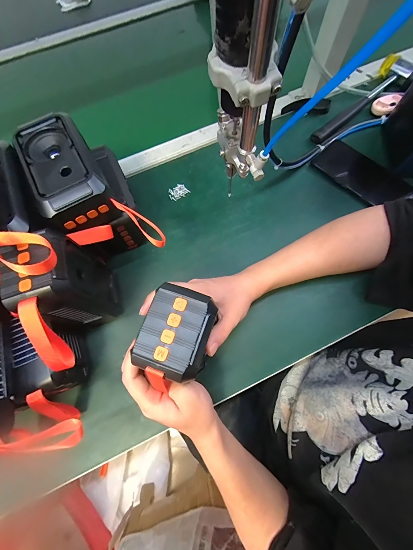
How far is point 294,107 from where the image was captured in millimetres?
458

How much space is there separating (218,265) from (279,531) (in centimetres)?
35.2

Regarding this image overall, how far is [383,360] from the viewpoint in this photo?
0.291 meters

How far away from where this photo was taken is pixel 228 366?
32.8 centimetres

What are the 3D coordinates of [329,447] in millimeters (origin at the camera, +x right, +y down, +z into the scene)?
(171, 239, 329)

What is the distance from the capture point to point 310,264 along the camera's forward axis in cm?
30.9

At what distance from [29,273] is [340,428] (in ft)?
1.356

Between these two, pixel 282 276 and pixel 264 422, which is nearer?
pixel 282 276

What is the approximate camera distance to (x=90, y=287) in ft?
0.896

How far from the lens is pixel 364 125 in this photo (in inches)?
18.18

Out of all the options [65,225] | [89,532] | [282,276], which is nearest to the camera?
[65,225]

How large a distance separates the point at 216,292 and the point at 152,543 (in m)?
0.685

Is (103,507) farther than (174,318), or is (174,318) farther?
(103,507)

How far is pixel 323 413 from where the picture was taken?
1.144 ft

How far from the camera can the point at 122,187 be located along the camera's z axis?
332 mm

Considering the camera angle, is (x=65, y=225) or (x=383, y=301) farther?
(x=383, y=301)

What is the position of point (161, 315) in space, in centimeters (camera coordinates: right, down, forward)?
(-3.7, 3.4, 19.9)

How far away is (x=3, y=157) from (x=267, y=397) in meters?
0.531

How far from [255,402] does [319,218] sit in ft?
1.147

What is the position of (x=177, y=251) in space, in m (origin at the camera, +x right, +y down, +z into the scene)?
(-0.047, -0.037, 0.381)

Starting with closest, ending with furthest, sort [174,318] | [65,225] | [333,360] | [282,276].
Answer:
1. [174,318]
2. [65,225]
3. [282,276]
4. [333,360]

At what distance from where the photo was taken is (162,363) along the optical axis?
0.186 metres

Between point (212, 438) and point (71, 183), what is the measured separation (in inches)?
12.51
